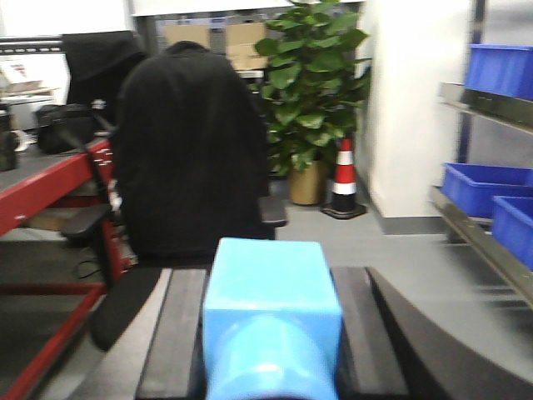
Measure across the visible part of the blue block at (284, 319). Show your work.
True size: about 2.9 cm
Endpoints: (203, 319), (341, 319)
Size in the image = 341 - 203 = 138 px
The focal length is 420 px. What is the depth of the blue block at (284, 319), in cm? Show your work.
Distance from the camera = focal length * true size / size in the image = 420 * 2.9 / 138 = 8.8 cm
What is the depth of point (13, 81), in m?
2.287
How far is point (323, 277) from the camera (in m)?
0.100
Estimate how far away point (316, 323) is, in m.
0.088
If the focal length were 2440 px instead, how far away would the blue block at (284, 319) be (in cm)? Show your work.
Distance from the camera = focal length * true size / size in the image = 2440 * 2.9 / 138 = 51.3 cm
